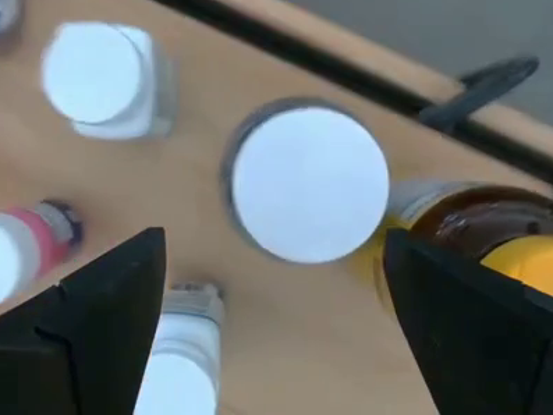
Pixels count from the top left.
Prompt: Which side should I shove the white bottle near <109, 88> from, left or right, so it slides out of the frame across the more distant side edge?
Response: left

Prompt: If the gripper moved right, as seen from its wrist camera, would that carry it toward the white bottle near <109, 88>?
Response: no

